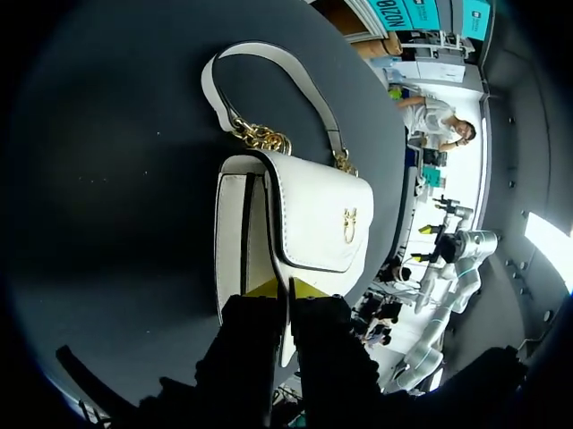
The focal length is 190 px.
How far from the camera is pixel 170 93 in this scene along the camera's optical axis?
3.46 inches

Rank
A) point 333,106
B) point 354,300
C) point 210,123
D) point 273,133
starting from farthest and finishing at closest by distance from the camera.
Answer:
point 354,300 > point 333,106 > point 273,133 > point 210,123

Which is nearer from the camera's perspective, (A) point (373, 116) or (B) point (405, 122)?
(A) point (373, 116)

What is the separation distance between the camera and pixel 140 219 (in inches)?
3.67

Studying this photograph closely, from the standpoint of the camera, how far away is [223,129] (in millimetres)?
123

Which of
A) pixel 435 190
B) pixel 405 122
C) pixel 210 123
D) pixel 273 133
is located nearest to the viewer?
pixel 210 123

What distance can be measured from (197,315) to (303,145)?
0.200m

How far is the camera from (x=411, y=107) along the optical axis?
1.254 m

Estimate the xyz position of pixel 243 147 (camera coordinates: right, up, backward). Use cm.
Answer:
(-3.3, 5.1, -13.9)

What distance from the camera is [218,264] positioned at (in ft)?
0.416

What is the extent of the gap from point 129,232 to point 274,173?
9.8 cm

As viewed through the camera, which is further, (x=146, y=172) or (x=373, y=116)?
(x=373, y=116)

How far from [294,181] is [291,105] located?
0.114 metres

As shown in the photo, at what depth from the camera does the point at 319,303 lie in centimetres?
8.3

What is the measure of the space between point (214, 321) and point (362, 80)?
45.6cm

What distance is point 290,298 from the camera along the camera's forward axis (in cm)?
9.3

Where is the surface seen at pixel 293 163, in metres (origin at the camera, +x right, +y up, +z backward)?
(0.004, 0.029, -0.107)

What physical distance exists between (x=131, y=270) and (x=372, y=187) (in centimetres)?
45.1

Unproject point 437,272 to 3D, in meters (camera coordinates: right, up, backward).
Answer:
(1.427, -0.560, -1.302)

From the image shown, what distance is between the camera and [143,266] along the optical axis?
0.098 meters

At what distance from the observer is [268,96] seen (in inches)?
5.80

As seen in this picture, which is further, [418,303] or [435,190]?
[435,190]

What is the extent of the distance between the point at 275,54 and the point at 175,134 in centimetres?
11.7
